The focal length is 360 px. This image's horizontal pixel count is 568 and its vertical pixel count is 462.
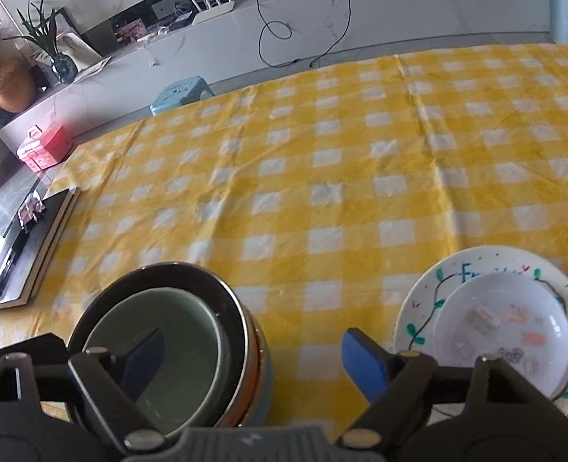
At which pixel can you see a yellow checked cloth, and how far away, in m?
(333,170), 0.377 m

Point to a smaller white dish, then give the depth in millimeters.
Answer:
[506, 323], 209 millimeters

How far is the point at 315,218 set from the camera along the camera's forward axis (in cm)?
34.3

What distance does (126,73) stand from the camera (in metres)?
1.56

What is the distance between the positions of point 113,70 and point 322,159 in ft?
5.26

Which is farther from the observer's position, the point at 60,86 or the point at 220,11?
the point at 60,86

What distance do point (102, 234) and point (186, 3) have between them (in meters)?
1.55

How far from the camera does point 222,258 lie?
345 mm

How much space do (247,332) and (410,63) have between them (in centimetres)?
45.9

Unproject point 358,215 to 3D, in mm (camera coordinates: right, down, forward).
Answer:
(68, -14, 330)

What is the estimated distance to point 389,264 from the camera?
0.947 feet

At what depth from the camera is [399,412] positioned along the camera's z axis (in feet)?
0.21

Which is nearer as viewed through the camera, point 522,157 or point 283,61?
point 522,157

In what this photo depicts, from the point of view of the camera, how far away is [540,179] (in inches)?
11.35

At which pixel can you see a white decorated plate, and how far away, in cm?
(432, 293), 24.1 cm

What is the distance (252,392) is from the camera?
17.6 cm

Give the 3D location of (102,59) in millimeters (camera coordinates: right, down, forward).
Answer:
(-932, -916, 1627)

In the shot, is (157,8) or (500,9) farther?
(157,8)

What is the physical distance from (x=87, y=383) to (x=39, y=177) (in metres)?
2.15

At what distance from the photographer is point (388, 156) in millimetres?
365
